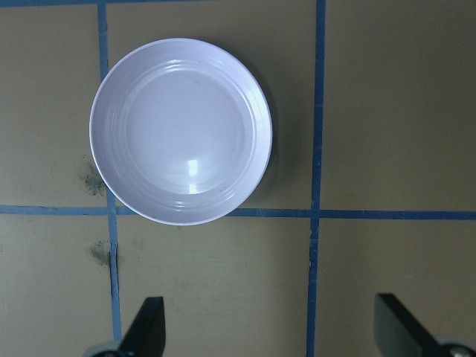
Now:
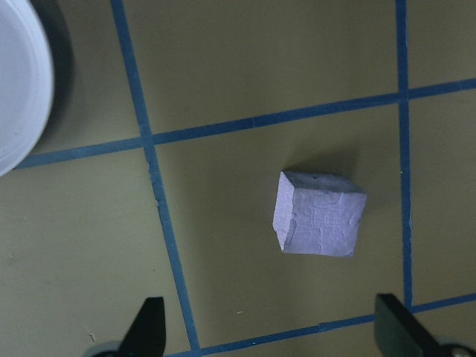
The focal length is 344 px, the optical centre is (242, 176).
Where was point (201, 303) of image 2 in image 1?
out of view
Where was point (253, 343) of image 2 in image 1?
out of view
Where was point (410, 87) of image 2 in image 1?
out of view
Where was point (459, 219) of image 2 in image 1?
out of view
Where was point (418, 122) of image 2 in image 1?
out of view
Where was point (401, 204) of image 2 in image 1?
out of view
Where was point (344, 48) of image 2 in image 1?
out of view
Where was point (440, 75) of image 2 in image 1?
out of view
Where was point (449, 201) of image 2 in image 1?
out of view
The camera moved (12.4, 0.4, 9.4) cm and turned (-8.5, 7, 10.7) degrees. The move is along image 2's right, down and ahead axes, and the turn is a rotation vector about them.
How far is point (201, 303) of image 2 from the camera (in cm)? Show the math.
Match in image 1: out of view, so can't triangulate
Estimated depth ≈ 37.2 cm
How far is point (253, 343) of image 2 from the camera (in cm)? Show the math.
Match in image 1: out of view, so can't triangulate
Estimated depth ≈ 39.6 cm
